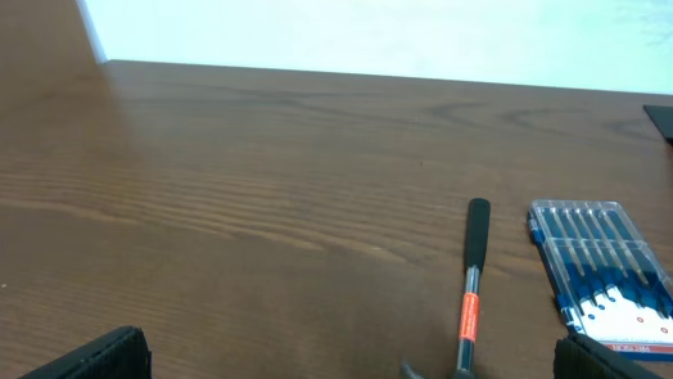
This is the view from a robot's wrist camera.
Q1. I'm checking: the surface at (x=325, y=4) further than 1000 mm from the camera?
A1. no

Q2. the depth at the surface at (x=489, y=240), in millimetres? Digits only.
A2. 316

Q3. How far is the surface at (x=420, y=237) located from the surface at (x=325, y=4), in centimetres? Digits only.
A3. 38.3

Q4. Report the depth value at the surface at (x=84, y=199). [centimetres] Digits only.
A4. 38.8

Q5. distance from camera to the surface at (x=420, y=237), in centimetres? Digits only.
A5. 32.3

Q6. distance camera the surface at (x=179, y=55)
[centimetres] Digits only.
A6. 67.9

